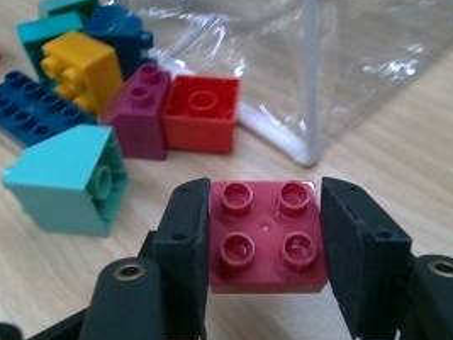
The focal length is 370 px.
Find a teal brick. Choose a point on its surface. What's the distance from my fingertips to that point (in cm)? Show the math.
Where the fingertips would meet: at (264, 203), depth: about 11.2 cm
Teal brick: at (67, 177), depth: about 12.8 cm
Forward = object depth - fingertip depth = 12.8 - 11.2 = 1.6 cm
Right of the fingertips: about -6.7 cm
Down from the fingertips: about -0.8 cm
Distance = sqrt(forward^2 + right^2 + down^2) = sqrt(1.6^2 + (-6.7)^2 + (-0.8)^2) = 6.9 cm
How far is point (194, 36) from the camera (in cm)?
24.3
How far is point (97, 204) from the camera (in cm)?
14.2
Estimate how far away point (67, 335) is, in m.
0.062
